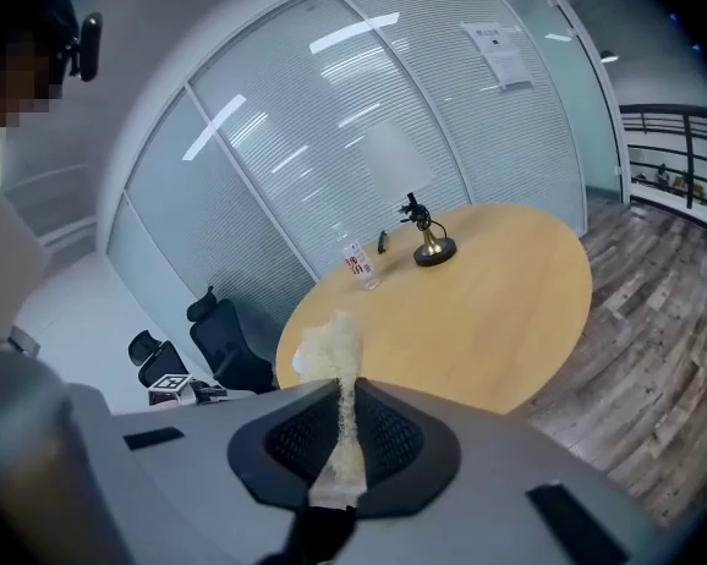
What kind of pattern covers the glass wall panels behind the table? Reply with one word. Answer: Stripes
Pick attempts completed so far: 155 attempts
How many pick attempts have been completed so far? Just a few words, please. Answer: 155 attempts
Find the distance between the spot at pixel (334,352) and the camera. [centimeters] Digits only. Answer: 10.6
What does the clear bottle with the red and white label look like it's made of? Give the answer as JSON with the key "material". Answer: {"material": "plastic"}
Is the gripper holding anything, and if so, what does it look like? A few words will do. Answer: A pale, fluffy, fibrous object
